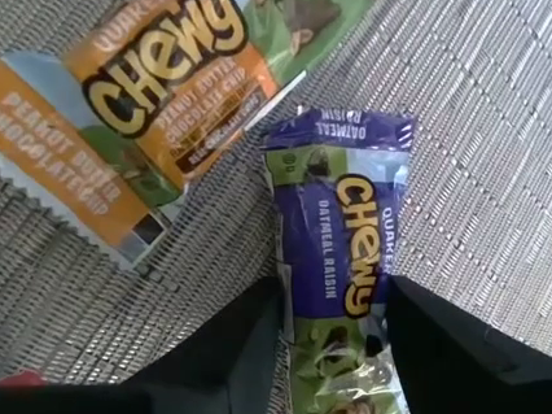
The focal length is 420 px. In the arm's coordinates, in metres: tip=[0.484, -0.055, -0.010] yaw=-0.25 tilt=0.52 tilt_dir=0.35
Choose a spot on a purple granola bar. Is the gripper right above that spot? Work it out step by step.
Purple granola bar: pixel (338, 265)
Going straight down, the gripper lands at: (332, 292)
Offset right in the image ≈ -0.009 m
Offset up in the image ≈ 0.011 m
Image right, in the arm's axes = (cos(yaw), sin(yaw)) = (cos(-0.25), sin(-0.25)) = (0.969, -0.247)
Image up, in the arm's axes = (-sin(yaw), cos(yaw)) = (0.247, 0.969)
Move = offset right × image right + offset up × image up = -0.009 × (0.969, -0.247) + 0.011 × (0.247, 0.969) = (-0.006, 0.013) m
Goal = tip + move = (0.484, -0.055) + (-0.006, 0.013) = (0.478, -0.042) m
Length of the move = √((-0.006)² + 0.013²) = 0.014 m
Lined up (within 0.02 m)? 0.014 < 0.02, so yes
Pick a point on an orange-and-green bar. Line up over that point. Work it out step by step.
Orange-and-green bar: pixel (128, 77)
Going straight down, the gripper lands at: (332, 292)
Offset right in the image ≈ -0.049 m
Offset up in the image ≈ 0.046 m
Image right, in the arm's axes = (cos(yaw), sin(yaw)) = (cos(-0.25), sin(-0.25)) = (0.969, -0.247)
Image up, in the arm's axes = (-sin(yaw), cos(yaw)) = (0.247, 0.969)
Move = offset right × image right + offset up × image up = -0.049 × (0.969, -0.247) + 0.046 × (0.247, 0.969) = (-0.036, 0.057) m
Goal = tip + move = (0.484, -0.055) + (-0.036, 0.057) = (0.448, 0.002) m
Length of the move = √((-0.036)² + 0.057²) = 0.067 m
Lined up already (within 0.02 m)? 0.067 ≥ 0.02, so no
